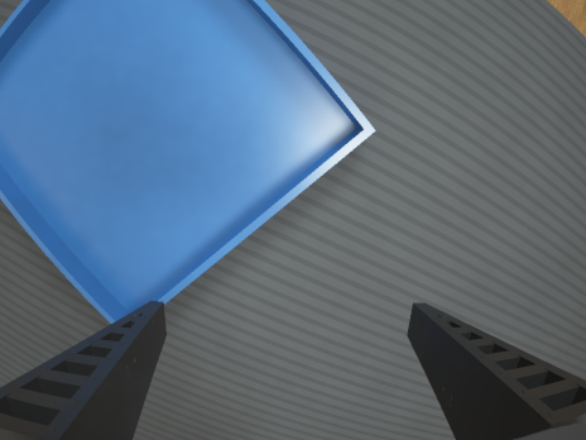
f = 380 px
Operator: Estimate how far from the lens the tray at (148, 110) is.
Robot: Around 28.3 centimetres
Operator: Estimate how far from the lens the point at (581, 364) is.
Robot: Around 39.7 centimetres
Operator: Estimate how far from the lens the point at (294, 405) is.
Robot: Around 37.4 centimetres
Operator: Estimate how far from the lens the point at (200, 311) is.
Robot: Around 33.7 centimetres
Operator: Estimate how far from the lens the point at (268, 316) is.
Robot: Around 34.1 centimetres
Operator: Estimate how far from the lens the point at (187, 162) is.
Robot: Around 29.6 centimetres
